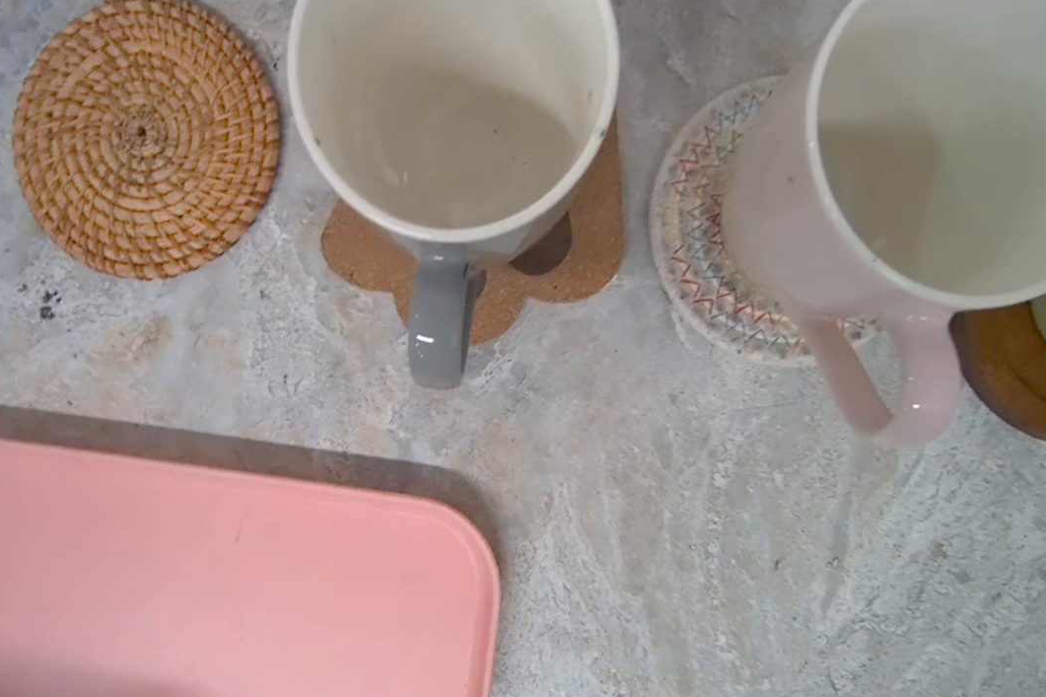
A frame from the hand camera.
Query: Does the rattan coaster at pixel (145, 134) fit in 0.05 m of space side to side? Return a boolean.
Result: false
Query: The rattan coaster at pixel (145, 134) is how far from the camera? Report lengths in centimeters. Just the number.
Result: 27.4
